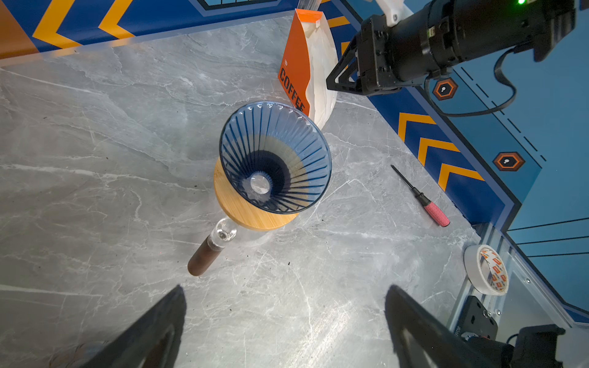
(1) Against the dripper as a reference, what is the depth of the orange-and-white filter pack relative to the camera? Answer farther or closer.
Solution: farther
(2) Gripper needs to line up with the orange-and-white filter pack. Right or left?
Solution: right
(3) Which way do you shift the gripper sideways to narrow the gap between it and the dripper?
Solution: left
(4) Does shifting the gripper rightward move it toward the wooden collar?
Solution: no
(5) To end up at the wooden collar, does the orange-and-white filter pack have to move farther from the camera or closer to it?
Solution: closer
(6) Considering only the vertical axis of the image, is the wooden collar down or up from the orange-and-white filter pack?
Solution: down
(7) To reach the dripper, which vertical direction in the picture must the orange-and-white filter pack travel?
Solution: down
